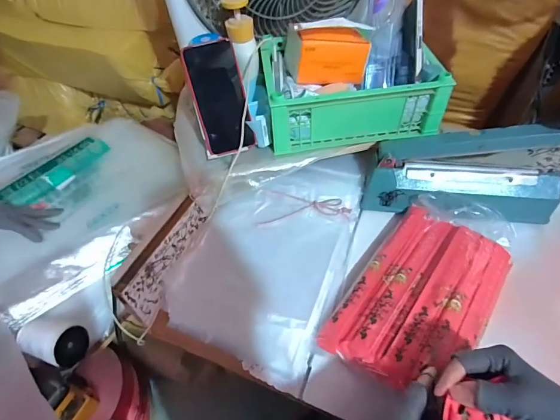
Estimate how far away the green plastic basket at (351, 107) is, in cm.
59.4
